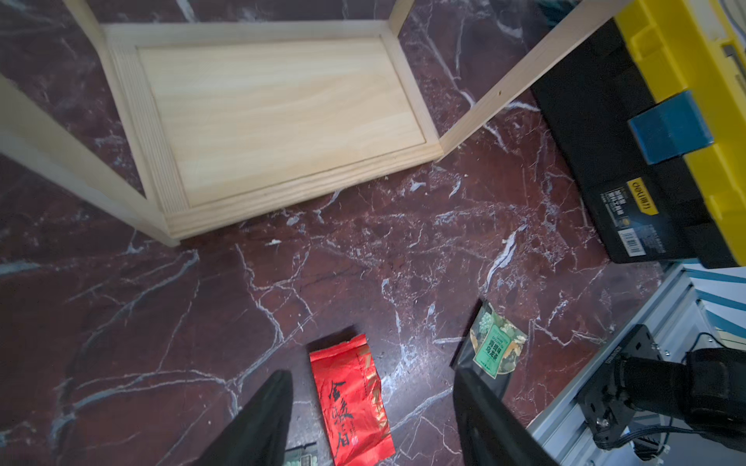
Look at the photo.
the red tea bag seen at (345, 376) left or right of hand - left
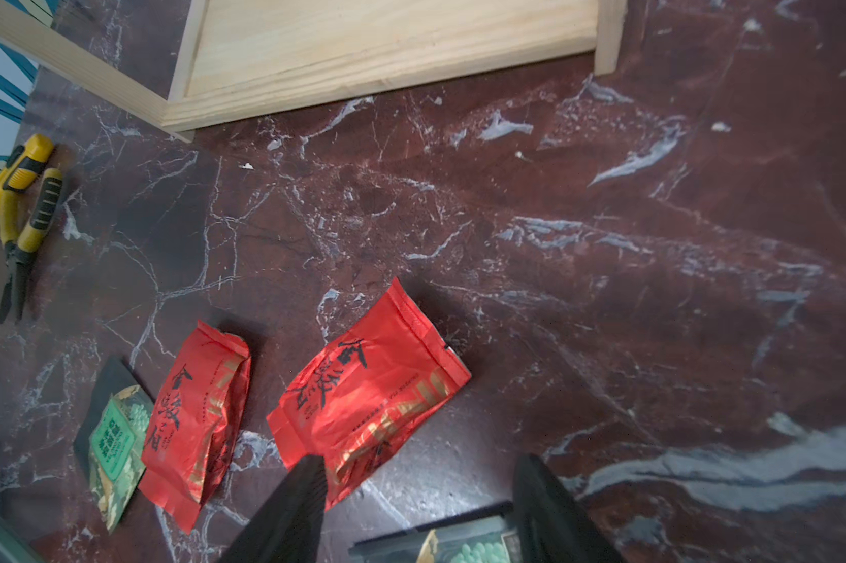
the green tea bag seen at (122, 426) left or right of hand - left
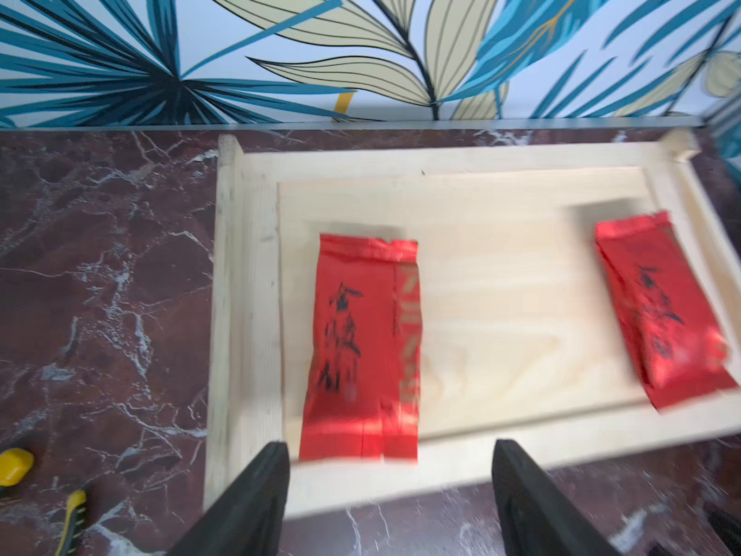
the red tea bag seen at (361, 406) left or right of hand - left
